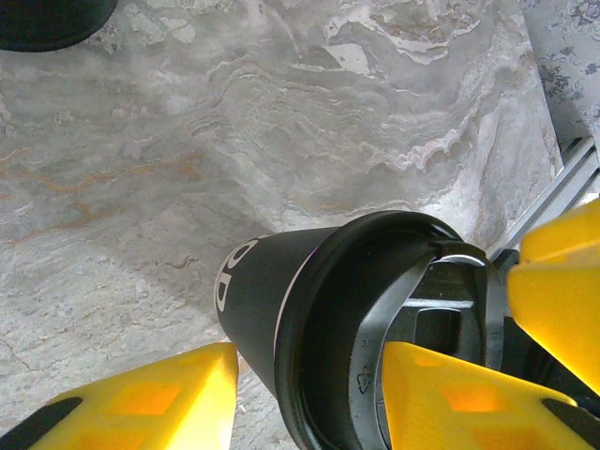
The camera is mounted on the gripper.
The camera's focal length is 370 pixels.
Operator: Depth-wise, the spot at pixel (567, 172) or the spot at pixel (382, 397): which comes first? Return JSON.
Robot: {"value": "spot at pixel (382, 397)"}
Operator: Find the distance between the spot at pixel (386, 134) and the camera. Give it in cm. Return JSON.
Robot: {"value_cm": 26.2}
Operator: What's the camera's distance to the spot at pixel (344, 83)? Give it in cm. Return JSON.
Robot: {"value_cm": 24.2}
Operator: How far away does the spot at pixel (191, 96) sit from the point where this was shot? Give it in cm. Return JSON.
Robot: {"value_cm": 19.0}
Operator: Distance of the spot at pixel (254, 17) from the lens? Give it in cm. Return JSON.
Robot: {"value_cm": 20.8}
